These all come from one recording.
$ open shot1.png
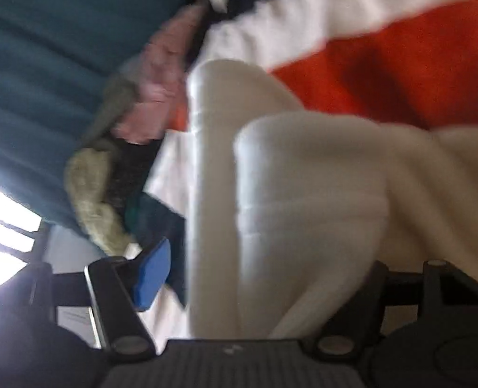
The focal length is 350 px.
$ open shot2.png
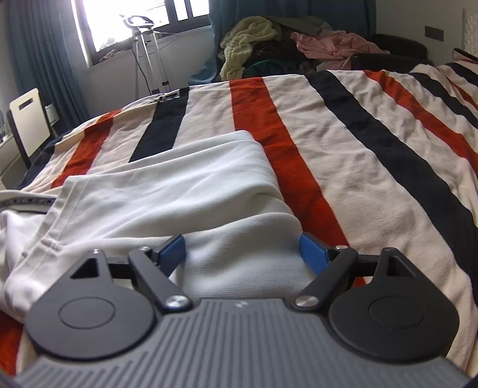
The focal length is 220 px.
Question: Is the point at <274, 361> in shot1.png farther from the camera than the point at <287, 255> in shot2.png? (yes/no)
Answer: No

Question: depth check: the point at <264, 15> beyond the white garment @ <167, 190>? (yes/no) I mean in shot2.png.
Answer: Yes

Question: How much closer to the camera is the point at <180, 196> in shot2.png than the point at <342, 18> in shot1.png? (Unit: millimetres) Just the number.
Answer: 48

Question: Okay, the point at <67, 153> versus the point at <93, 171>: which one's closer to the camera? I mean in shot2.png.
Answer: point at <93, 171>

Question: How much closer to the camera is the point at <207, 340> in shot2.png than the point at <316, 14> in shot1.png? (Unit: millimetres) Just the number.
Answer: 256

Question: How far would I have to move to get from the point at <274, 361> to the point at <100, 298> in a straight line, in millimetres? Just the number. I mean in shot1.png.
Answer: 43

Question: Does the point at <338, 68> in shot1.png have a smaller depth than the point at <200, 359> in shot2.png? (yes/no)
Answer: No

